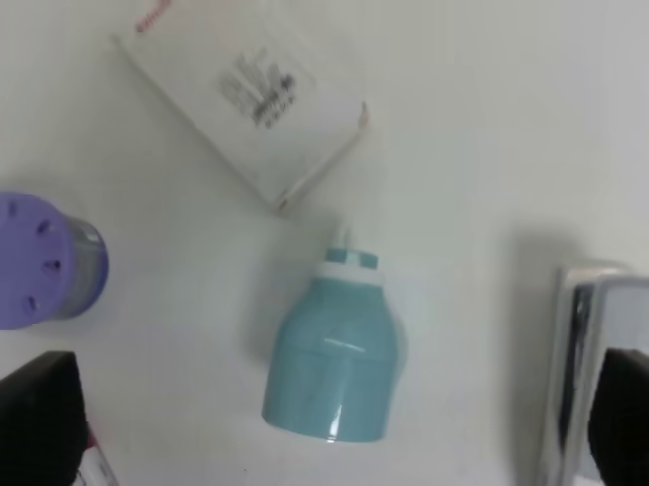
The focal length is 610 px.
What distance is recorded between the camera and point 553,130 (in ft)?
1.169

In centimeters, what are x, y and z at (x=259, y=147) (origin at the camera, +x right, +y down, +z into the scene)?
(-3.5, -5.6, 34.3)

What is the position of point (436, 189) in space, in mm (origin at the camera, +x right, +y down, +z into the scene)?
(68, -34, 364)

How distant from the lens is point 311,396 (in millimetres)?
270

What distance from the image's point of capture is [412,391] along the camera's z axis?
35.4cm

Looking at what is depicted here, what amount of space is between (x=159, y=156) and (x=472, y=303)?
0.212m

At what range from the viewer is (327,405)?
0.882 feet

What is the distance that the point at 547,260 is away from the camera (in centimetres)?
34.8

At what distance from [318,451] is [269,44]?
0.771ft

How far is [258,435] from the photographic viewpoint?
360 mm

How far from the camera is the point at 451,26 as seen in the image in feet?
1.220

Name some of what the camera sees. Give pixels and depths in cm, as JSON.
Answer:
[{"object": "sharpener", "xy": [335, 366], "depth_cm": 27.0}, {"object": "stapler", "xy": [588, 376], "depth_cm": 27.2}]

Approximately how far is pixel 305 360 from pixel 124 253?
0.555 ft

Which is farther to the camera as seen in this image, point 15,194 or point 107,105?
point 107,105

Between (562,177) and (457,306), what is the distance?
0.310 feet

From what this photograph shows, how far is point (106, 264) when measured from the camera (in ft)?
1.257
